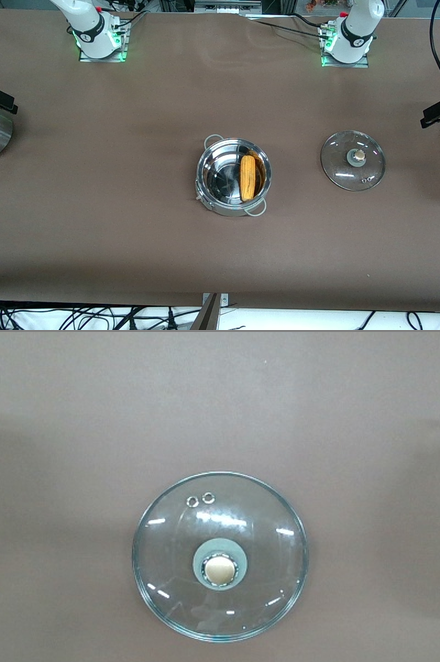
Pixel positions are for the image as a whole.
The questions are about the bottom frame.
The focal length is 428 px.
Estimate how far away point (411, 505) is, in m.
0.572
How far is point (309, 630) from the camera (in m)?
0.606
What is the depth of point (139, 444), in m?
0.555
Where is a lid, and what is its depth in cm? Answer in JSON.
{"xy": [219, 558], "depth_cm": 51.0}
